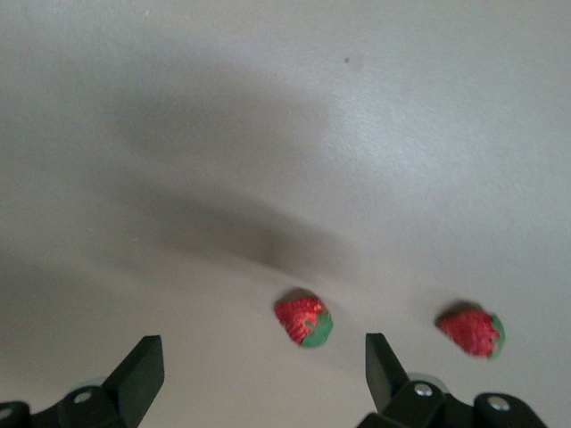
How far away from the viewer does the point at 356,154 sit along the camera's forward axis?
204mm

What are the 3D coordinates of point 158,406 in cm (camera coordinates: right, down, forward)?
(-9.9, 14.7, 26.3)

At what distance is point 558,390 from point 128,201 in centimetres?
32.9

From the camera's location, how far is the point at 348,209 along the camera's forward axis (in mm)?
214

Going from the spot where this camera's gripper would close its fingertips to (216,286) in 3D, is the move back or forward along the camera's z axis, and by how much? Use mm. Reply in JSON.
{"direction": "forward", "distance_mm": 68}

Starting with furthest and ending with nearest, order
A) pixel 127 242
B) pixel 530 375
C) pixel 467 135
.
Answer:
1. pixel 530 375
2. pixel 127 242
3. pixel 467 135

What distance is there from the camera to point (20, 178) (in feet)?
0.701

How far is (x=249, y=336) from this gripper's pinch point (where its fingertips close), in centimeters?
8.5

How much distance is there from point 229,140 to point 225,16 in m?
0.066

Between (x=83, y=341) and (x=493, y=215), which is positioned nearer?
(x=493, y=215)

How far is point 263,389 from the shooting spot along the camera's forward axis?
256 millimetres

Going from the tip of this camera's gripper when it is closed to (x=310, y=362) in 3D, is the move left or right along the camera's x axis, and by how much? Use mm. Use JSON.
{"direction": "right", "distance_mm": 27}

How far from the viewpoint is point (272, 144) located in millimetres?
204

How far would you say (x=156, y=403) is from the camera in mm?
262

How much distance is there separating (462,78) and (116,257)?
238mm

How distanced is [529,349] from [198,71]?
0.938ft

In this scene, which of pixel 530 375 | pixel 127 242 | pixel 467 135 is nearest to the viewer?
pixel 467 135

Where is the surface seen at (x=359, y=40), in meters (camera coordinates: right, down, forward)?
(0.039, -0.095, 0.186)

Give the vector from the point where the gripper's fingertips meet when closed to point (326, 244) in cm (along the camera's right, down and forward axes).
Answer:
(3.5, -4.1, 5.8)

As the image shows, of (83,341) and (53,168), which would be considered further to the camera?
(83,341)

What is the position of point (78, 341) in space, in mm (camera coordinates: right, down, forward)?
(-152, 92, 248)

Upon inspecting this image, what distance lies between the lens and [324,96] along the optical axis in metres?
0.195

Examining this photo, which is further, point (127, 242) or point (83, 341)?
point (83, 341)

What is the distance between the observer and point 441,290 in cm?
22.9

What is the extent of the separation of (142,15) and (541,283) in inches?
11.54

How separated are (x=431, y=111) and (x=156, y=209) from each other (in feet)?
0.574

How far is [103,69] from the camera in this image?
19.4cm
